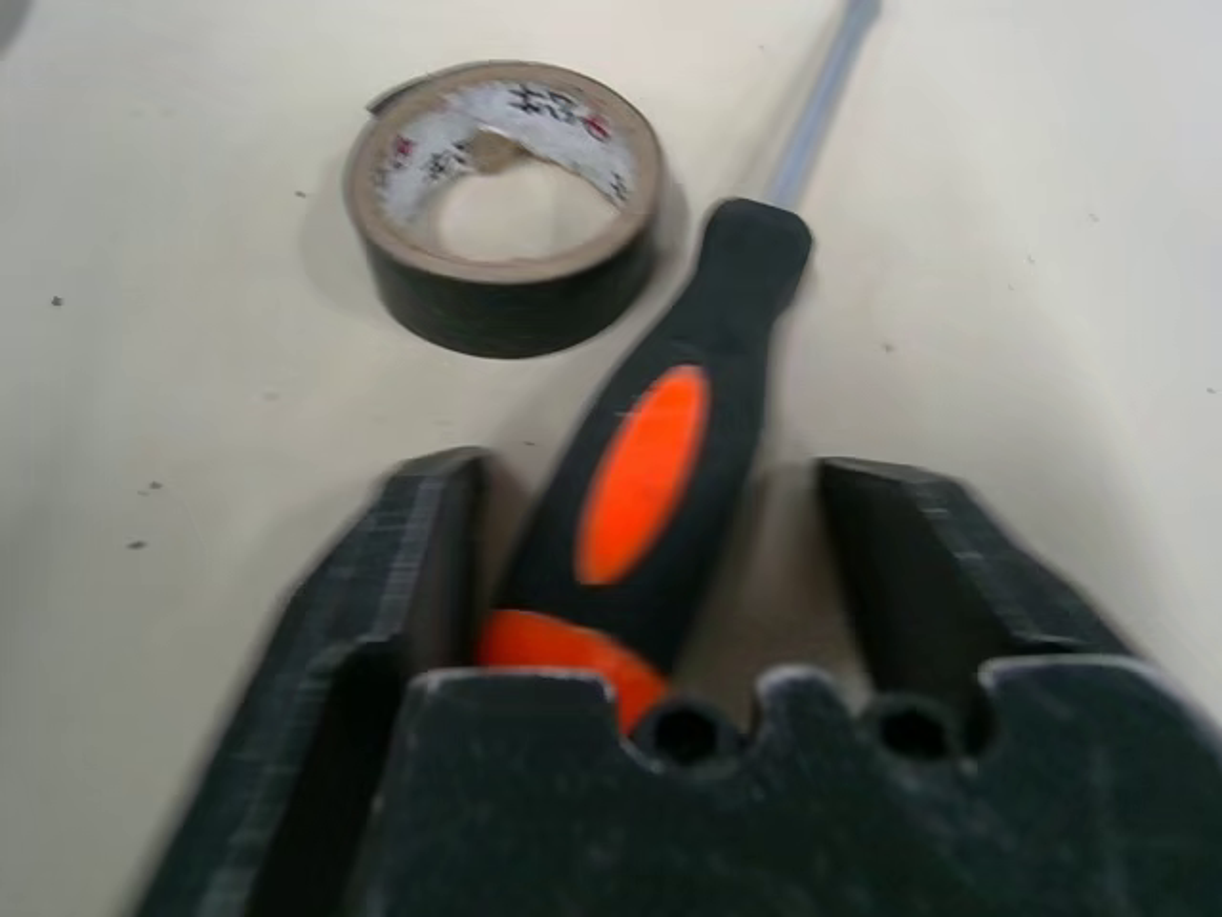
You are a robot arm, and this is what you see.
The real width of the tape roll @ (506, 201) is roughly 4 cm.
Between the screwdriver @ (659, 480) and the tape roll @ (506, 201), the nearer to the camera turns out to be the screwdriver.
